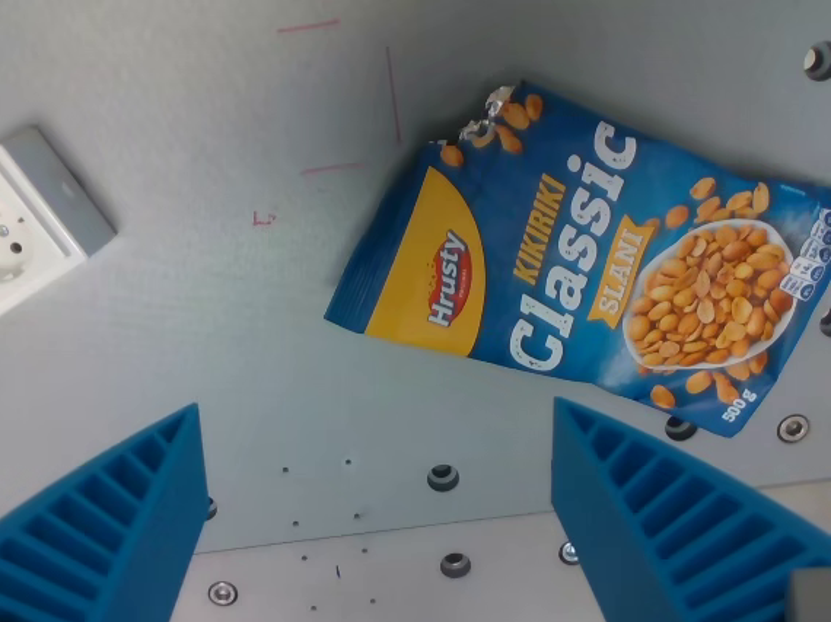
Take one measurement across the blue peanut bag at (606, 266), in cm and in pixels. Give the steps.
True span: about 22.5 cm
Edges: (390, 189), (799, 335)
Span in the image = sqrt((799 - 390)^2 + (335 - 189)^2) = 434 px
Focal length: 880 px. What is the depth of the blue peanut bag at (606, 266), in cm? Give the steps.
Depth = focal length * true span / span in the image = 880 * 22.5 / 434 = 45.6 cm
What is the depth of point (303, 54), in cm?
41.7
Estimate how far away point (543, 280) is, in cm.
43.8
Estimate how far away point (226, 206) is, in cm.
44.7
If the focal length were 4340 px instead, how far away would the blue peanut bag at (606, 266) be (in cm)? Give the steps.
Depth = focal length * true span / span in the image = 4340 * 22.5 / 434 = 225.0 cm
